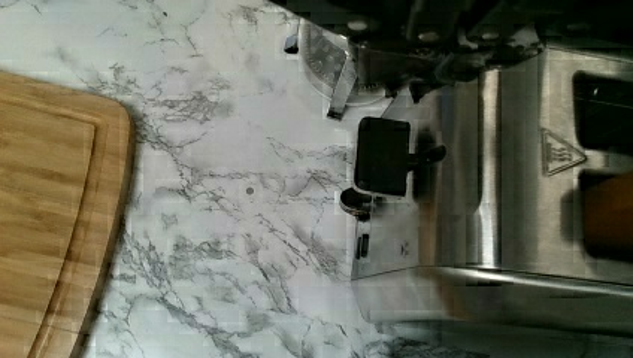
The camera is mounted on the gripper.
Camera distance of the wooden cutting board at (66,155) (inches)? About 13.4 inches
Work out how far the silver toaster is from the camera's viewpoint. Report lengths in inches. About 7.8 inches
